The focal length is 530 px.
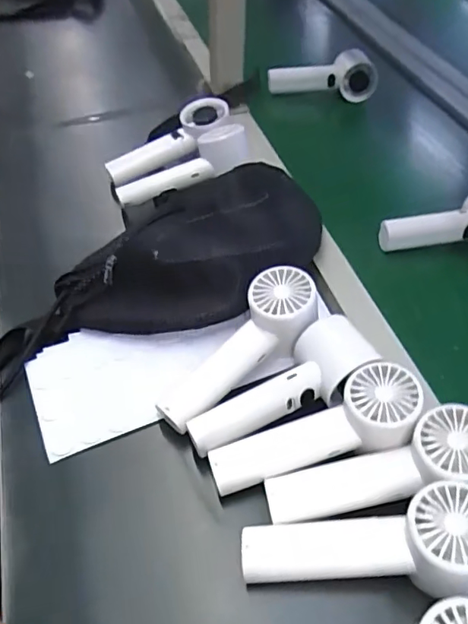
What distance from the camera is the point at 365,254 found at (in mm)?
558

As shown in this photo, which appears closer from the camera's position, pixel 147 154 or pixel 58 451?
pixel 58 451

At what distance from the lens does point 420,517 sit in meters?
0.303

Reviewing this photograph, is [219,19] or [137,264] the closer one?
[137,264]

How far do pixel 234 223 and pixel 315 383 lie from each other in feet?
0.628

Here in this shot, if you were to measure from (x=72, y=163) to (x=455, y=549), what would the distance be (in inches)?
28.49

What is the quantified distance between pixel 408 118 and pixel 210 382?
57.9cm

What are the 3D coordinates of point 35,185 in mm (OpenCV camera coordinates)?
(-294, -187, 826)

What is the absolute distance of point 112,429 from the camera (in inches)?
16.13

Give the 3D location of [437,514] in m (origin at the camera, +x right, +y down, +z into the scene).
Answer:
(0.121, 0.120, 0.302)

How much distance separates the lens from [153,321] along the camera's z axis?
18.39 inches

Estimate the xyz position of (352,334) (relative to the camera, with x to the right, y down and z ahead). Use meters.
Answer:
(0.095, 0.019, 0.414)

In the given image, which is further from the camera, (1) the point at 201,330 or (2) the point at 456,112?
(2) the point at 456,112

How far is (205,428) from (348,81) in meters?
0.616

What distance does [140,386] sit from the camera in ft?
1.399

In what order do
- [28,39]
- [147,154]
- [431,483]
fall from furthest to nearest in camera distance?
[28,39] → [147,154] → [431,483]

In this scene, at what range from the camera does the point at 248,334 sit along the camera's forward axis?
430 millimetres

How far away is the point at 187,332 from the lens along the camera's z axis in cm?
46.6

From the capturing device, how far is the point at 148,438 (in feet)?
1.352

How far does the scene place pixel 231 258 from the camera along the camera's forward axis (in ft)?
1.583

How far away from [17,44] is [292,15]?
0.663 metres

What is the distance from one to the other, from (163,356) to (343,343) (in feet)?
0.490

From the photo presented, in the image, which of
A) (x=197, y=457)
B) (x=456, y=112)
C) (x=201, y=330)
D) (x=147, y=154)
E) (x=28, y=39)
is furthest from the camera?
(x=28, y=39)
